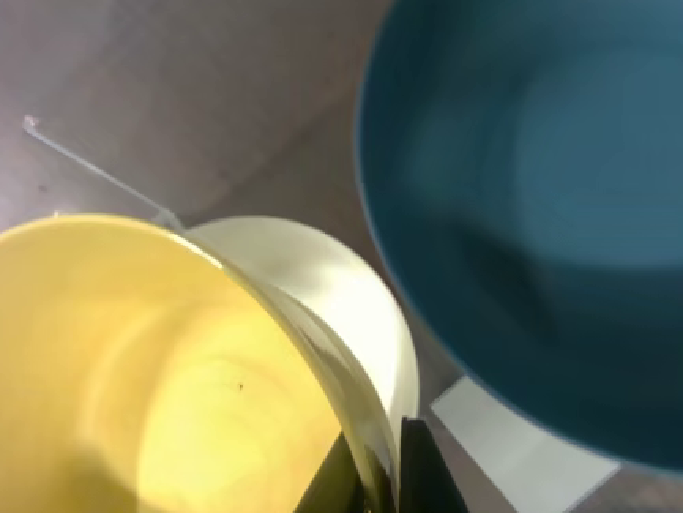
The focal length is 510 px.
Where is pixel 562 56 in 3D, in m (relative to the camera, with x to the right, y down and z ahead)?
(0.090, -0.082, 0.204)

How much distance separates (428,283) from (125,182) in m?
0.17

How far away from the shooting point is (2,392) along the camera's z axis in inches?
4.91

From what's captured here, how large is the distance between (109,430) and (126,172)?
0.501 feet

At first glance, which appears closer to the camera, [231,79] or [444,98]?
[444,98]

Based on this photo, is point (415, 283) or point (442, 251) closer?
point (415, 283)

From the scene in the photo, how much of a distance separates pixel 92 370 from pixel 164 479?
0.110ft

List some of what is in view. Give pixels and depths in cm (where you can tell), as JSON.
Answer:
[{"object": "blue bowl", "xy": [628, 187], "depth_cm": 19.6}, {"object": "white bowl", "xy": [343, 281]}]

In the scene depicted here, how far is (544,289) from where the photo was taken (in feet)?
0.62

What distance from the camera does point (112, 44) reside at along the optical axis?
10.24 inches

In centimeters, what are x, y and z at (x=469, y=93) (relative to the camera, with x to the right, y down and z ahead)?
(5.0, -6.4, 19.9)

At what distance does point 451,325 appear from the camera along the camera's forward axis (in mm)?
158

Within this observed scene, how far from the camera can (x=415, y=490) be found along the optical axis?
0.07 m

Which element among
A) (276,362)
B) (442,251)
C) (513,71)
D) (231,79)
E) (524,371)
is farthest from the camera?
(231,79)

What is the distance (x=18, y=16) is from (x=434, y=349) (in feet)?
0.87

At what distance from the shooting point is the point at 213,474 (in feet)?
0.42

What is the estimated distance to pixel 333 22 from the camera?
0.24m

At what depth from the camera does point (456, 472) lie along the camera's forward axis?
220mm
